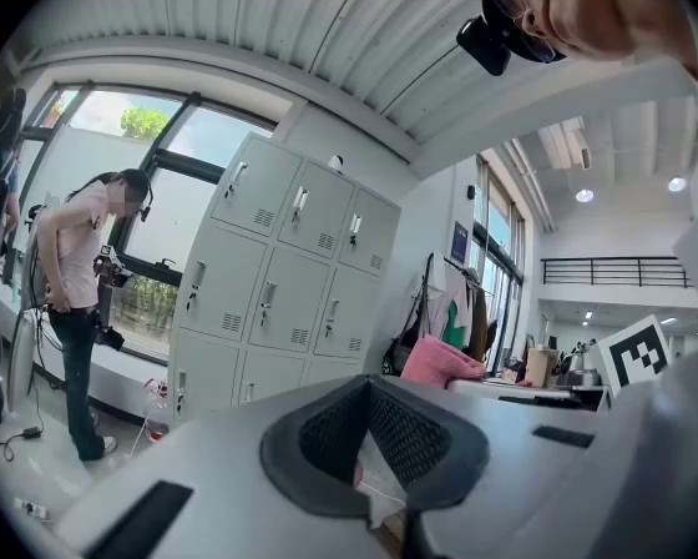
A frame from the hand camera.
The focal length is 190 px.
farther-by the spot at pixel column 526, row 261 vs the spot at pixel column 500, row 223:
0.6 meters
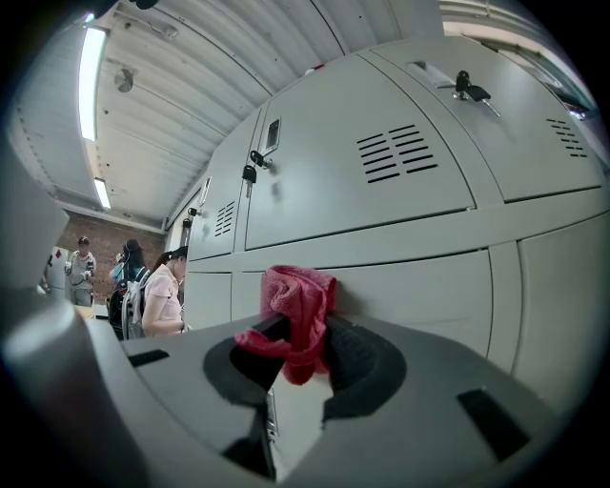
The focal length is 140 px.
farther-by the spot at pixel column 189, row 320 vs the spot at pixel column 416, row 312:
0.2 meters
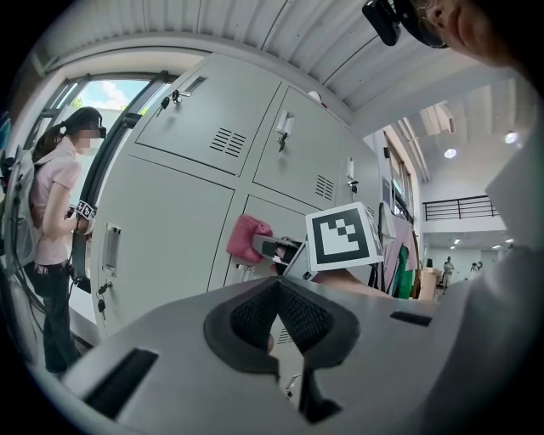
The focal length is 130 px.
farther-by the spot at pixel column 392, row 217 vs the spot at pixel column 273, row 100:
0.6 meters
